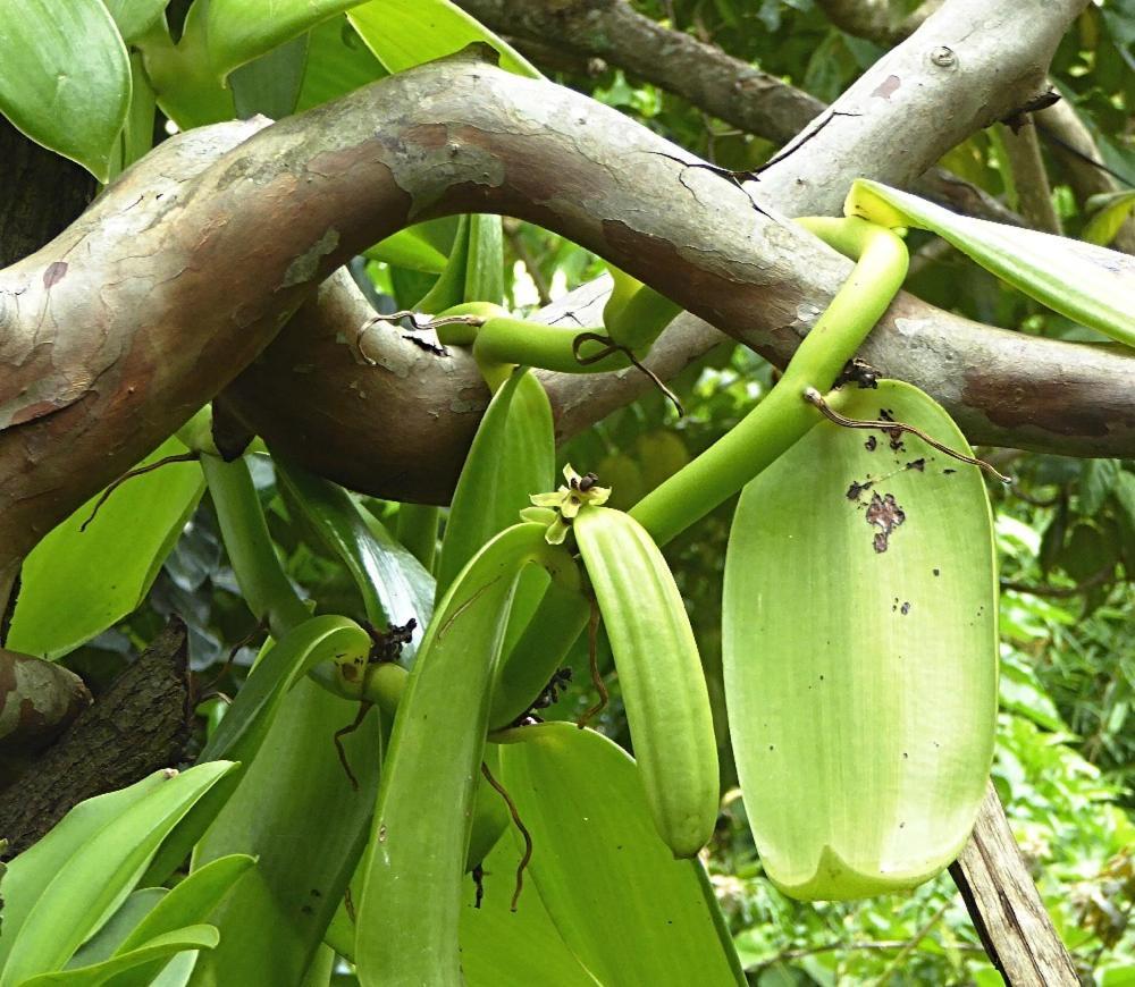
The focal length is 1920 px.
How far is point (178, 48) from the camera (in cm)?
67.8
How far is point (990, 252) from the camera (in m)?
0.554
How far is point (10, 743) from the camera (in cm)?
71.8
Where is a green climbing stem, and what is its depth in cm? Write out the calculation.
Pixel: (731, 448)
Edges: (490, 720), (904, 244)
Span in the image = √((904 - 490)² + (720 - 244)²) = 631 px
Actual span ≈ 18.5 cm
Depth = focal length · actual span / span in the image = 1920 · 18.5 / 631 = 56.3 cm
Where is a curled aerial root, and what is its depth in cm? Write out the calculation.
Pixel: (892, 430)
Edges: (804, 398), (1010, 478)
Span in the image = √((1010 - 804)² + (478 - 398)²) = 221 px
Actual span ≈ 6.4 cm
Depth = focal length · actual span / span in the image = 1920 · 6.4 / 221 = 55.6 cm
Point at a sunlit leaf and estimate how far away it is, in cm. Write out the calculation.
Pixel: (103, 558)
Edges: (17, 649), (192, 463)
Span in the image = √((192 - 17)² + (649 - 463)²) = 255 px
Actual span ≈ 10.7 cm
Depth = focal length · actual span / span in the image = 1920 · 10.7 / 255 = 80.6 cm
